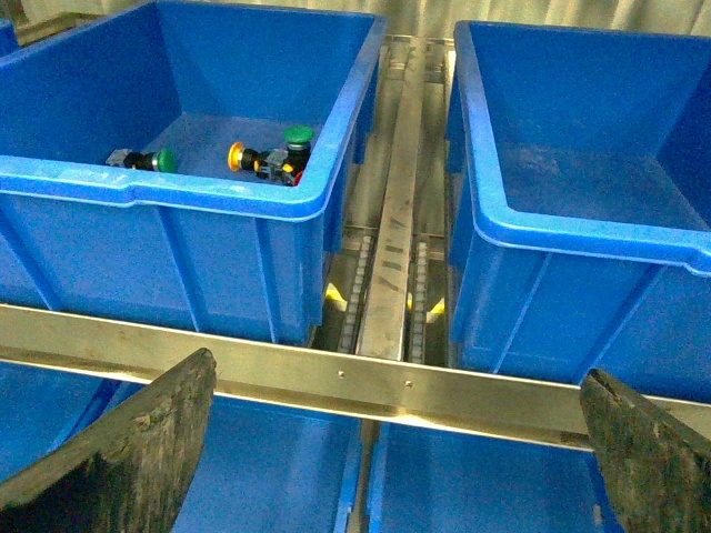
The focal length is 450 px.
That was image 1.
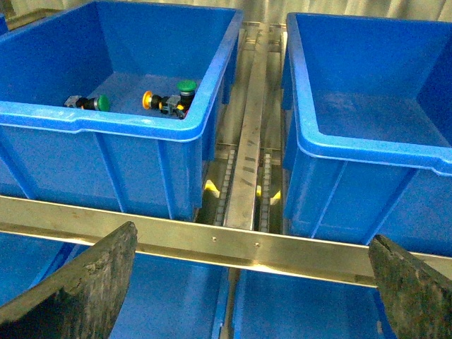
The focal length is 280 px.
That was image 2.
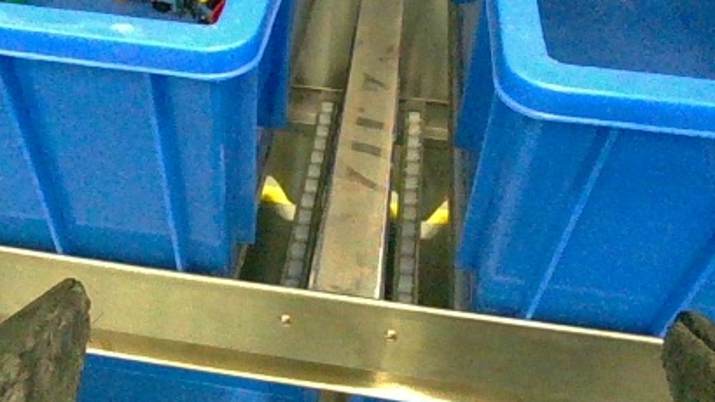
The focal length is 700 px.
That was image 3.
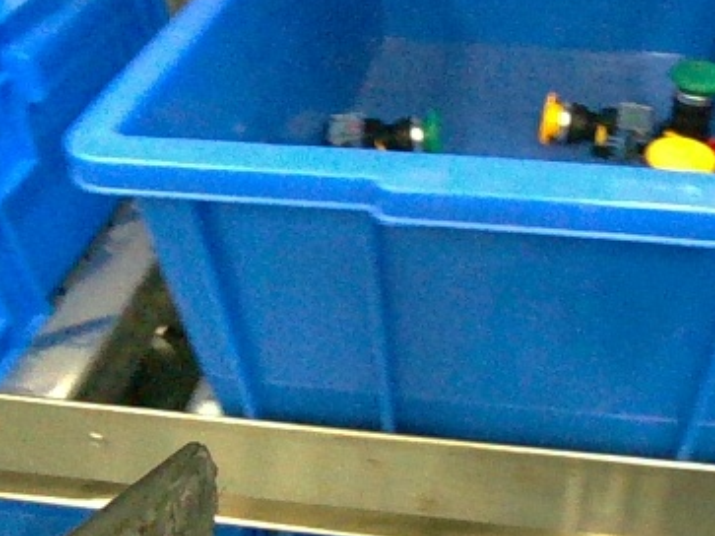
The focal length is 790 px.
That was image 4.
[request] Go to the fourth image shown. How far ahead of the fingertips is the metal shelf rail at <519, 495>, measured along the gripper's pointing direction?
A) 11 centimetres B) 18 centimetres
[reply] B
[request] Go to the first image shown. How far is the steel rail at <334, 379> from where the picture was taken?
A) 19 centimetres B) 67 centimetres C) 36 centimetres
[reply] C
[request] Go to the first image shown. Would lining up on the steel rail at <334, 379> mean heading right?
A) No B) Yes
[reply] A
